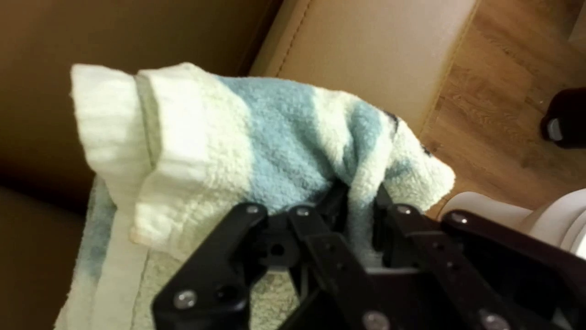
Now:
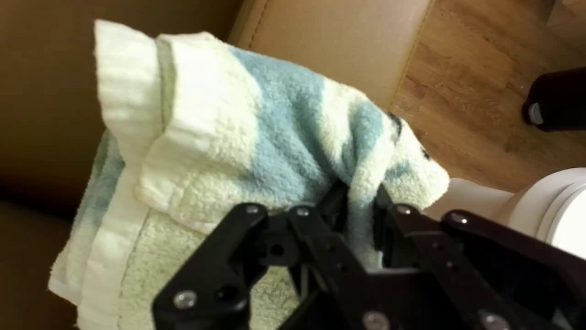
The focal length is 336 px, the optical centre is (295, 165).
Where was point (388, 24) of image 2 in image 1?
[430, 29]
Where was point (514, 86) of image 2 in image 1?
[533, 101]
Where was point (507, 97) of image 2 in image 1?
[525, 112]
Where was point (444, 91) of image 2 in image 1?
[462, 103]
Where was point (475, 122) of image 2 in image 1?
[492, 136]
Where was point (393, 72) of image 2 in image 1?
[434, 78]
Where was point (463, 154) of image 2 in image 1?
[478, 167]
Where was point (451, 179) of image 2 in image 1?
[466, 193]
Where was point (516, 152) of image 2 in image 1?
[533, 168]
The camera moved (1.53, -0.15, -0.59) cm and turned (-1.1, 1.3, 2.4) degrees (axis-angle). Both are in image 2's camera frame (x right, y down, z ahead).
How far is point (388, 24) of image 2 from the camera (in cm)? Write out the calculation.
Same point in image 1: (430, 29)
Lens distortion: small
Without the rotation = (430, 29) rotated by (1.1, -1.3, -2.4) degrees = (416, 17)
Parallax in x = 416 − 388 = 28 px
Pixels from centre = 416 − 295 = 121 px
Depth = (focal length × move right − pixels from centre × move ahead) / parallax = (336 × 1.53 − 121 × (-0.59)) / 28 = (514.08 − (-71.39)) / 28 = 585.47 / 28 = 20.9 cm
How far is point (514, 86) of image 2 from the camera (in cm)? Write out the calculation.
Same point in image 1: (533, 101)
Lens distortion: small
Without the rotation = (533, 101) rotated by (1.1, -1.3, -2.4) degrees = (520, 86)
Parallax in x = 520 − 514 = 6 px, too small to triangulate
Estimated depth ≈ 112.5 cm
